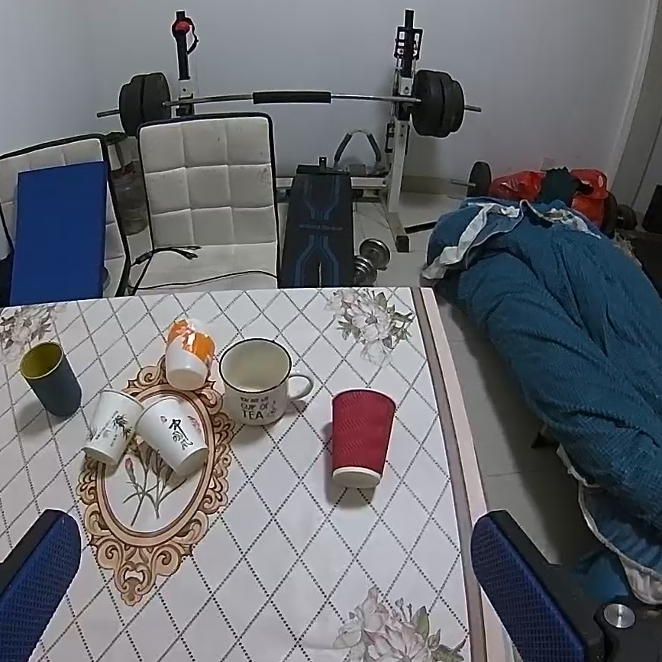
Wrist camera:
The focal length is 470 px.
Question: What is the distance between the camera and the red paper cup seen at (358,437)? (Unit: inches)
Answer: 22.4 in

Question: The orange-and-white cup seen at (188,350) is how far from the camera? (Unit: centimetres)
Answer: 66.9 cm

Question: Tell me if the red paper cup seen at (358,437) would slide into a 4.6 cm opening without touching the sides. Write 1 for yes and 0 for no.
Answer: 0

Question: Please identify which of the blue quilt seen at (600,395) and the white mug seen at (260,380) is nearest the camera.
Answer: the white mug

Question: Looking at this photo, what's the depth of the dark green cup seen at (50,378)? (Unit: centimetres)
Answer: 60.7 cm

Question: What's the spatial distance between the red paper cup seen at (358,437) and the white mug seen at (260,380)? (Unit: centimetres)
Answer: 14.4 cm

